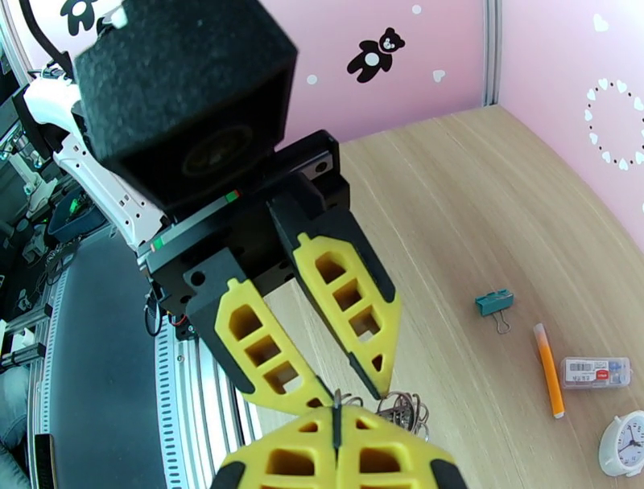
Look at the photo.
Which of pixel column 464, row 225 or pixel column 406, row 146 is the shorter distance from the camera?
pixel column 464, row 225

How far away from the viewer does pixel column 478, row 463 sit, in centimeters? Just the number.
30.8

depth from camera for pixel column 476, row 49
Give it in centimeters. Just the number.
68.0

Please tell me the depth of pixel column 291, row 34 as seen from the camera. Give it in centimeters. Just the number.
57.2

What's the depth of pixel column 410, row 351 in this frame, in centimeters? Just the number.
41.6

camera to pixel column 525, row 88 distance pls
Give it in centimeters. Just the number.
63.7

